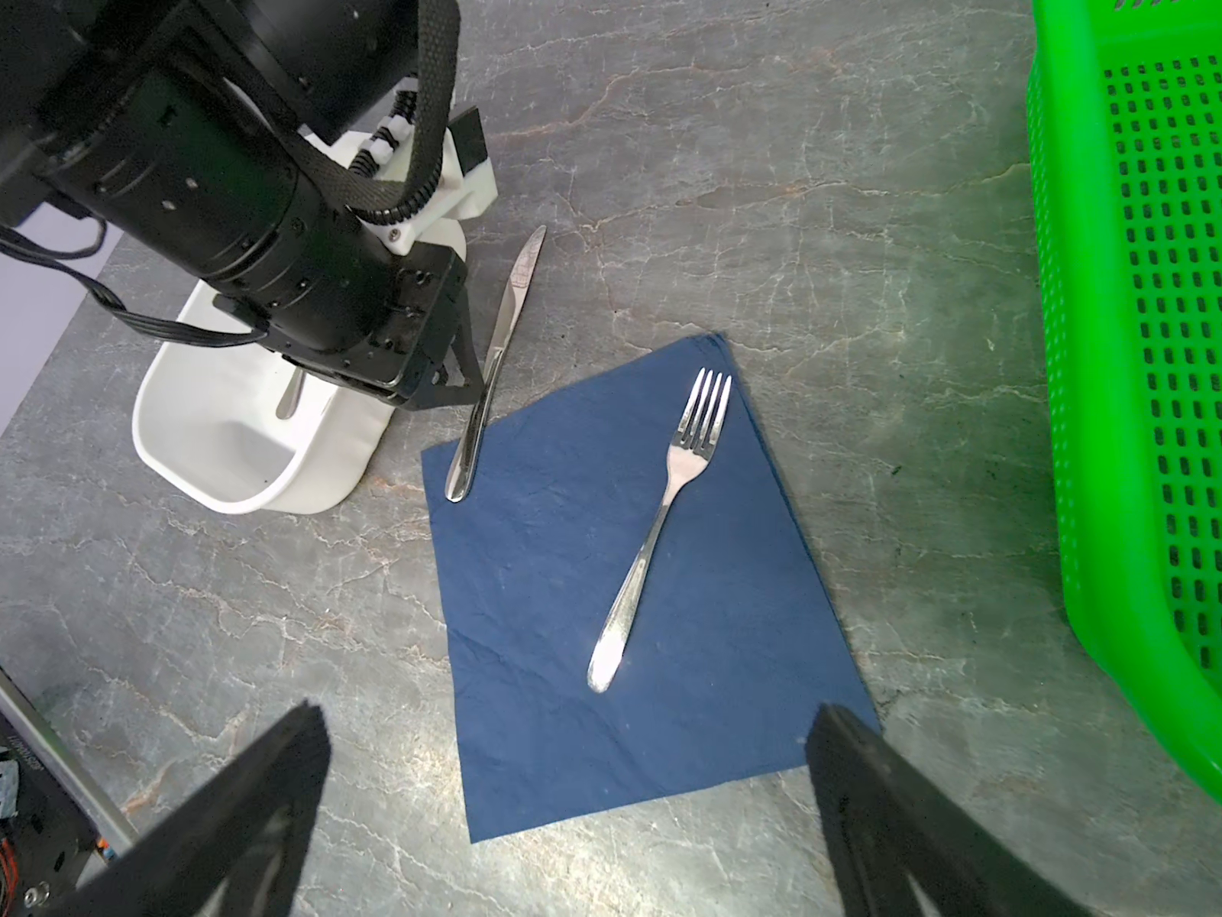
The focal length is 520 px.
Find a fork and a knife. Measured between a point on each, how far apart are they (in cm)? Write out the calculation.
Fork: at (692, 444), depth ≈ 28.3 cm
Knife: at (458, 482), depth ≈ 32.2 cm
Offset across the image ≈ 13.8 cm
Depth offset = 32.2 - 28.3 = 3.9 cm
Total distance = √(offset across the image² + depth offset²) = √(13.8² + 3.9²) = 14.3 cm
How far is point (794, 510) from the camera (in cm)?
25.9
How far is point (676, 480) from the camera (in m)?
0.278
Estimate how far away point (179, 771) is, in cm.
32.7
